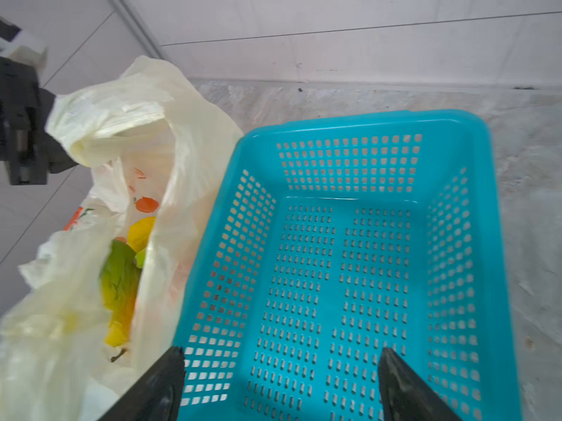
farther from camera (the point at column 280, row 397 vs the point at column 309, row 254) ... the point at column 309, row 254
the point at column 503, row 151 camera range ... 0.302 m
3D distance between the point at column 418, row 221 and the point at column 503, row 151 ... 0.139 m
